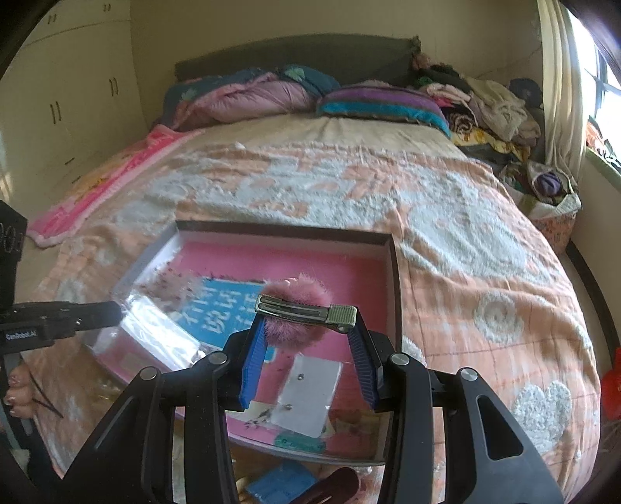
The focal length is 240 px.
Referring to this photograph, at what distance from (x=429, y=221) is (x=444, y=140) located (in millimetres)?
630

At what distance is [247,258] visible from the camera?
11.42 inches

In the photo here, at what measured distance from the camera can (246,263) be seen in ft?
0.93

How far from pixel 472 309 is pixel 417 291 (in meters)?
0.07

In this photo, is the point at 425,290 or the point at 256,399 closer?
the point at 256,399

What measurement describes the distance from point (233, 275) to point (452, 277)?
0.26 m

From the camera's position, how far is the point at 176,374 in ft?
0.22

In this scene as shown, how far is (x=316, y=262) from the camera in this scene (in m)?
0.28

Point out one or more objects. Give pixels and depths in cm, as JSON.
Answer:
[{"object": "orange-and-white bedspread", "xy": [446, 217], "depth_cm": 34.4}, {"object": "tray", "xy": [394, 267], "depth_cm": 22.3}]

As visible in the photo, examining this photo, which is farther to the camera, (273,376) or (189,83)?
(189,83)

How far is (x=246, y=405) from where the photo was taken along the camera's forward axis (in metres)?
0.06

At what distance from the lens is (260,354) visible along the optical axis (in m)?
0.09

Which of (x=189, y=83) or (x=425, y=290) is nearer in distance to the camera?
(x=425, y=290)

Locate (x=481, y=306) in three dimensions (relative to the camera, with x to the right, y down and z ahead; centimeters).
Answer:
(18.4, 5.5, 20.2)

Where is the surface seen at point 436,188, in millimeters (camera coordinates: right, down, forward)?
(257, -134, 420)

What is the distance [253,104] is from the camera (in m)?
1.03

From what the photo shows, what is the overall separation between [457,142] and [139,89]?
10.259 ft

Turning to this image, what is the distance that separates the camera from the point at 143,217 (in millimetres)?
397
